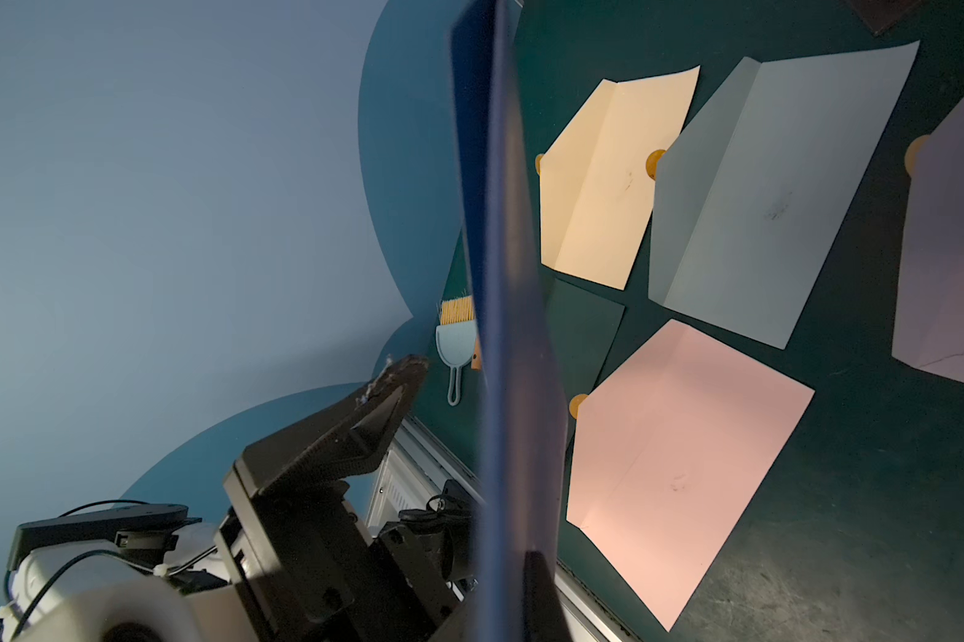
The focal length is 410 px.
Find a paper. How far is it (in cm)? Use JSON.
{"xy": [762, 167], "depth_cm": 35.8}
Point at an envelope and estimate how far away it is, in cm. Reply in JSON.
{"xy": [595, 180], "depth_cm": 49.6}
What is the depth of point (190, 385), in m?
0.585
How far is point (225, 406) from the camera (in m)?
0.617
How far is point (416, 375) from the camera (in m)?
0.186
